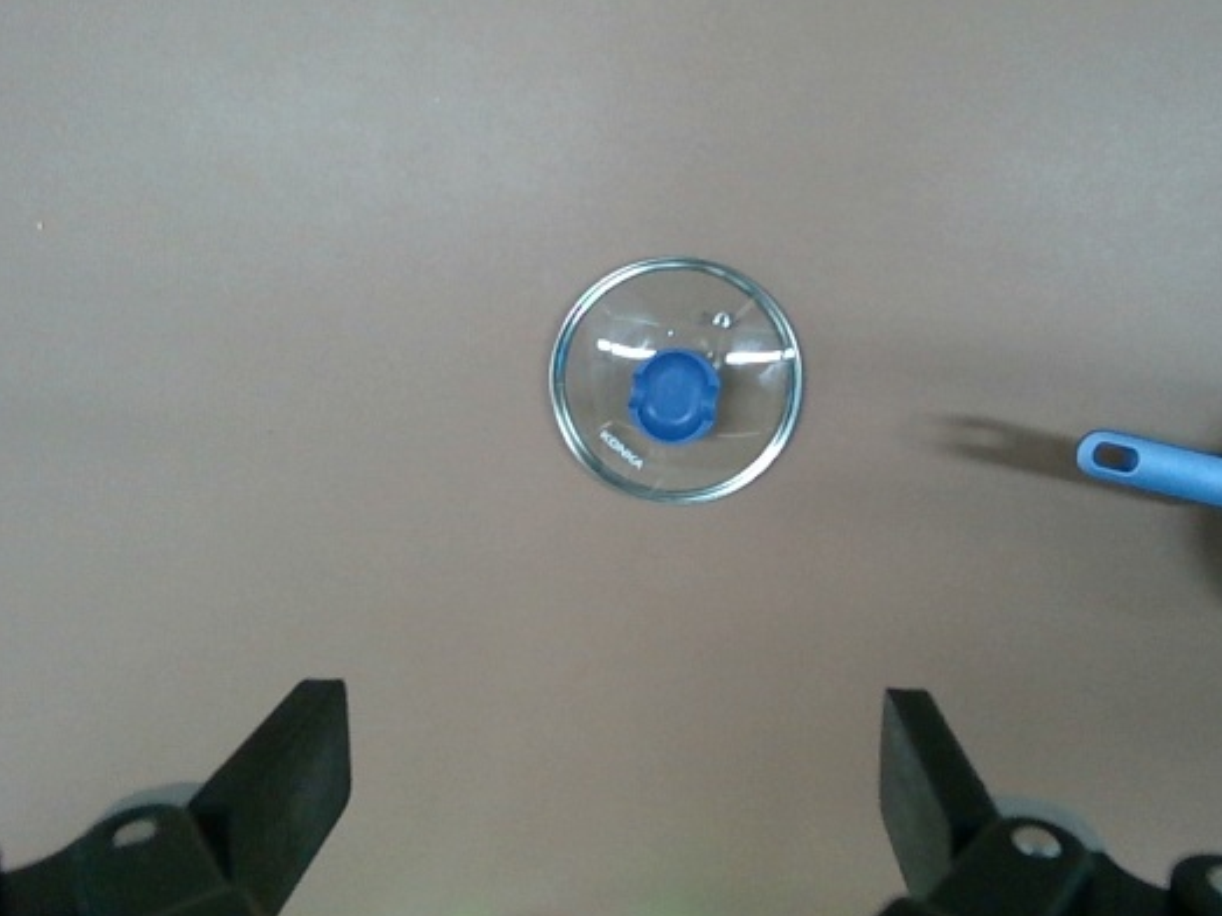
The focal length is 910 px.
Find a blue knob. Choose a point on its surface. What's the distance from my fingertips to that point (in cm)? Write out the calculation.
Where the fingertips would meet: at (616, 740), depth ≈ 16.4 cm
Blue knob: at (674, 398), depth ≈ 57.4 cm
Forward = object depth − fingertip depth = 57.4 − 16.4 = 41.0 cm
Right of the fingertips ≈ 1.1 cm
Down from the fingertips ≈ -6.2 cm
Straight-line distance = √(forward² + right² + down²) = √(41.0² + 1.1² + (-6.2)²) = 41.5 cm
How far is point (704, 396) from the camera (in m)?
0.573
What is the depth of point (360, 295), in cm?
62.1
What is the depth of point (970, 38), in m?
0.586
